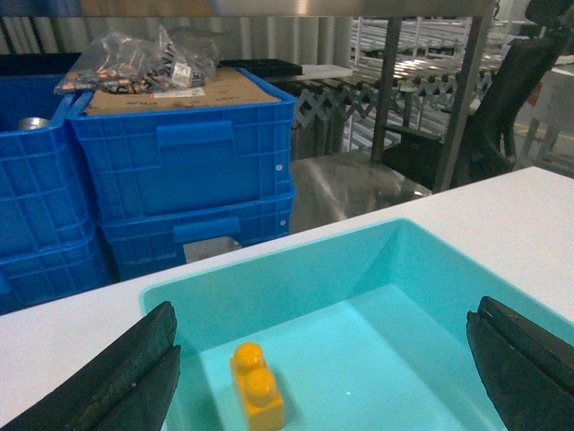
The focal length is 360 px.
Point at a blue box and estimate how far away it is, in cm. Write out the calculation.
Location: (148, 246)
Endpoints: (113, 251), (289, 220)
Span in pixels = sqrt((289 - 113)^2 + (251 - 220)^2) = 179 px
Physical span ≈ 29.3 cm
Depth = focal length * physical span / span in pixels = 360 * 29.3 / 179 = 58.9 cm
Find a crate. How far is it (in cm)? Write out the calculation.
Location: (164, 162)
Endpoints: (88, 160), (289, 131)
Span in pixels = sqrt((289 - 88)^2 + (160 - 131)^2) = 203 px
Physical span ≈ 29.2 cm
Depth = focal length * physical span / span in pixels = 360 * 29.2 / 203 = 51.8 cm
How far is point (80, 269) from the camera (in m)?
0.513
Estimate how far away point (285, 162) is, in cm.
60.9
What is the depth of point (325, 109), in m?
1.656
